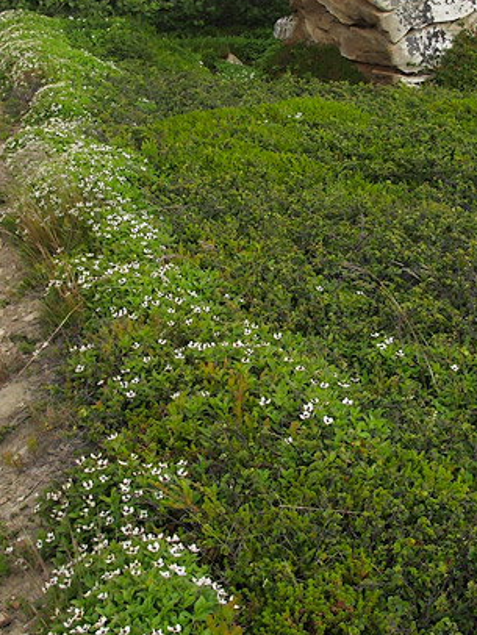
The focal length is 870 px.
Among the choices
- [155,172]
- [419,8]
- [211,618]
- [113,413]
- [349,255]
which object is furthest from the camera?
[419,8]

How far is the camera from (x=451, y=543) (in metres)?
5.93

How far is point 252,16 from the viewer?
66.9 feet

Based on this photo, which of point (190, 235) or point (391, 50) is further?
point (391, 50)

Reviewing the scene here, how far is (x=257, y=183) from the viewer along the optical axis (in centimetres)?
1087

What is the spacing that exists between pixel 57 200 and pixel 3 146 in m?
4.06

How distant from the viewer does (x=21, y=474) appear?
25.5 ft

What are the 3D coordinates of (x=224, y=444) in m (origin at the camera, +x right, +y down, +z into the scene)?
(-0.10, 0.94, 6.65)

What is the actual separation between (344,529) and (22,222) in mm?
6236

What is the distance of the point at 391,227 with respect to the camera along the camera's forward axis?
985 cm

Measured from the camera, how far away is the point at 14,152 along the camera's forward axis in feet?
39.6

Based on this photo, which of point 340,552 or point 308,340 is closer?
point 340,552

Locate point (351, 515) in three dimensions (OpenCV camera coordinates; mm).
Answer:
(786, 1351, 6110)

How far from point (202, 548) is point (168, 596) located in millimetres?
593

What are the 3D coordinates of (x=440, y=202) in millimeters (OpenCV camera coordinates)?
(2505, -1435, 10579)

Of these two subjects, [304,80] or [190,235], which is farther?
[304,80]

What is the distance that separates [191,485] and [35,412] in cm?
245

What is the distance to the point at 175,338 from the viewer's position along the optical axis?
7.86 m

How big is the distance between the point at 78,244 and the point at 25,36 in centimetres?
790

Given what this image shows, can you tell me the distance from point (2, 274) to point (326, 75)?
8.17 m

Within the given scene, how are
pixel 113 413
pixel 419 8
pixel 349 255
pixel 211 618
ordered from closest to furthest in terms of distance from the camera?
pixel 211 618, pixel 113 413, pixel 349 255, pixel 419 8

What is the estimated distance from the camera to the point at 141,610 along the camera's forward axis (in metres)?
5.44

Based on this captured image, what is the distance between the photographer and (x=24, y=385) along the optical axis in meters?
8.77
